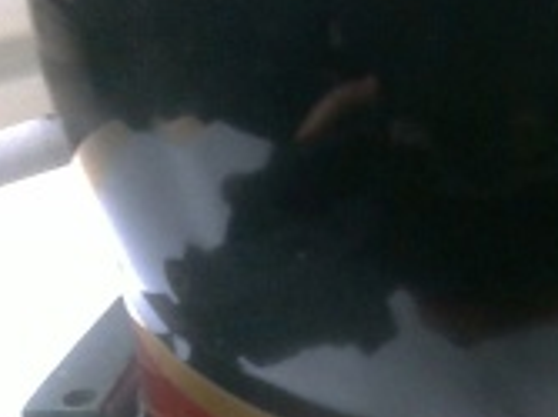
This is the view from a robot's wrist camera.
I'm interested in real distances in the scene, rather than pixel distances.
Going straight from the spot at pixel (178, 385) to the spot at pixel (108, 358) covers 3 cm.
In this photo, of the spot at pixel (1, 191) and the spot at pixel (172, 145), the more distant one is the spot at pixel (1, 191).
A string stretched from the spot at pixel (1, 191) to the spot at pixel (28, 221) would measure 4 cm.
